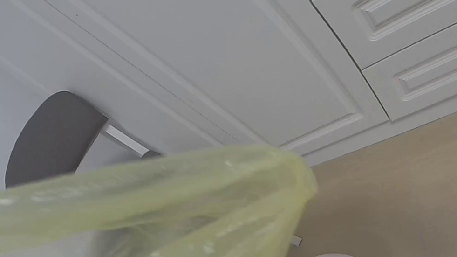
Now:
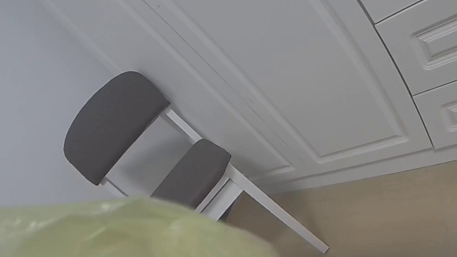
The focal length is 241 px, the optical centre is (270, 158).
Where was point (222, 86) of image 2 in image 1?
[159, 90]
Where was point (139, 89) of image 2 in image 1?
[75, 110]
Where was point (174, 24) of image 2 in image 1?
[96, 31]
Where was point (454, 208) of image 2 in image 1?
[421, 177]
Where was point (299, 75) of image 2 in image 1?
[238, 66]
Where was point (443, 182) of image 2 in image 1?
[404, 152]
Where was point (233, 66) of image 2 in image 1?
[166, 67]
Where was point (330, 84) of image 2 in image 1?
[273, 70]
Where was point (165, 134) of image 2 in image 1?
[110, 152]
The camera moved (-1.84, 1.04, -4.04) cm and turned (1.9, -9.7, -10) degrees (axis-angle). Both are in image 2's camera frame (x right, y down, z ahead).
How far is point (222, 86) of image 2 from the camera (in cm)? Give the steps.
Match in image 1: (159, 90)
Lens distortion: too large to triangulate
Depth by eye: about 66.2 cm
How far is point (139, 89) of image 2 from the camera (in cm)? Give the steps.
Match in image 1: (75, 110)
Lens distortion: too large to triangulate
Depth by eye: about 71.3 cm
